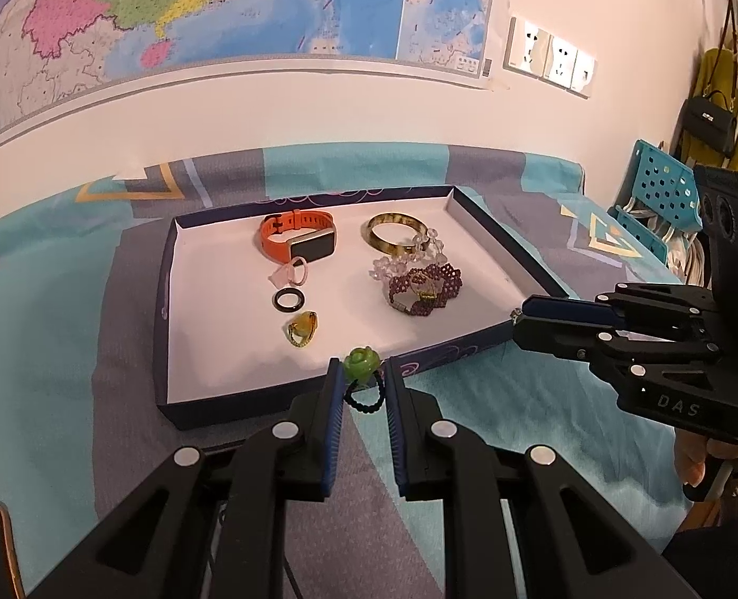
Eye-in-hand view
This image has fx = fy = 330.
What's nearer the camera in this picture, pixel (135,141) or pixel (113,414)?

pixel (113,414)

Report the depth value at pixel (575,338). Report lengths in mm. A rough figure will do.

133

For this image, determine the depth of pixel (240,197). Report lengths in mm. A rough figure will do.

349

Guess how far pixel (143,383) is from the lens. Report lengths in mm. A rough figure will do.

167

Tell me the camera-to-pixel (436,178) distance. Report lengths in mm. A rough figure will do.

434

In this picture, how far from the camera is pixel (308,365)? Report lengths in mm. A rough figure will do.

199

